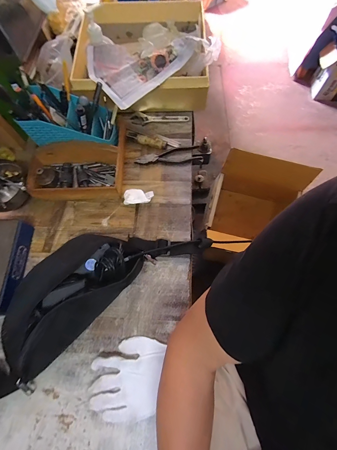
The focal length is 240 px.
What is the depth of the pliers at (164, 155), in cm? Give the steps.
Edges: (138, 164), (202, 154)
Physical size parallel to the image plane ≈ 15.1 cm
Size in pixels = √((202 − 138)² + (164 − 154)²) = 65 px
Distance from the camera = focal length × physical size / size in pixels = 240 × 15.1 / 65 = 55.8 cm
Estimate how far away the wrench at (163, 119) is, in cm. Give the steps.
Edges: (130, 117), (187, 122)
Physical size parallel to the image plane ≈ 14.5 cm
Size in pixels = √((187 − 130)² + (122 − 117)²) = 57 px
Distance from the camera = focal length × physical size / size in pixels = 240 × 14.5 / 57 = 61.1 cm
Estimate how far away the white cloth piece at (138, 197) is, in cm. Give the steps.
Edges: (123, 196), (153, 196)
Physical size parallel to the image plane ≈ 6.7 cm
Size in pixels = 153 − 123 = 30 px
Distance from the camera = focal length × physical size / size in pixels = 240 × 6.7 / 30 = 53.6 cm
